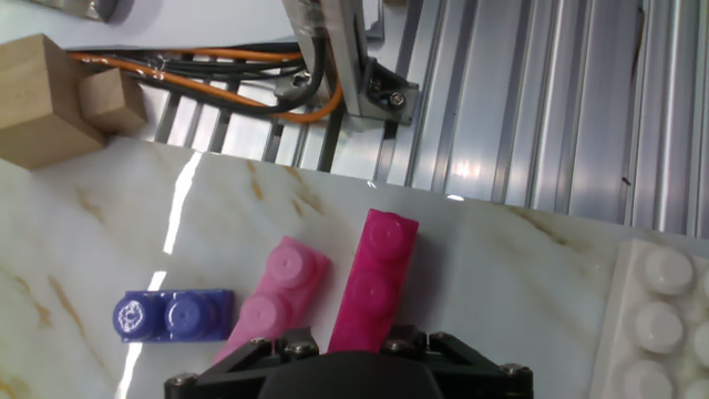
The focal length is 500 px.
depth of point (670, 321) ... 27 cm
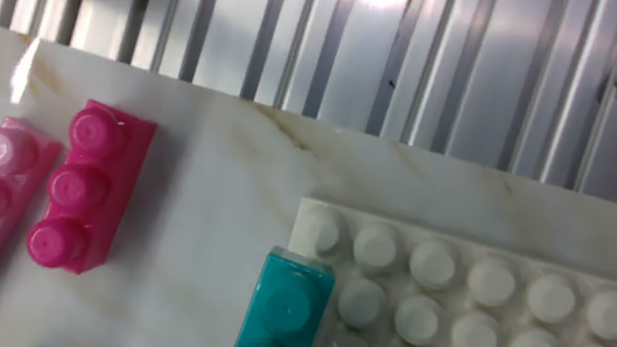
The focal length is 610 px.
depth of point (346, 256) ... 34 cm
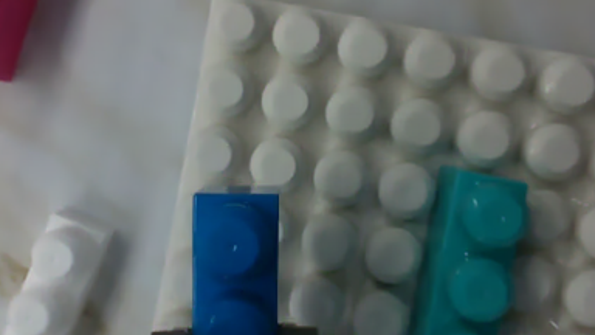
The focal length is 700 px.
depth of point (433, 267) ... 33 cm
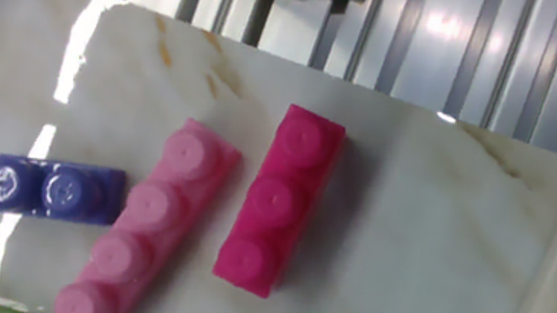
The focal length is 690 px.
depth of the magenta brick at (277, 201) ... 32 cm
